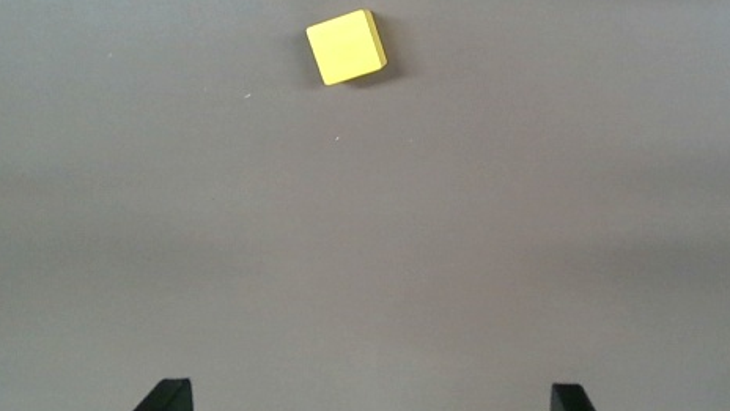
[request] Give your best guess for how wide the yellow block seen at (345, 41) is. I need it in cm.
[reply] approx. 5.4 centimeters
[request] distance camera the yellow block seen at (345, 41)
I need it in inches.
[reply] approx. 19.4 inches
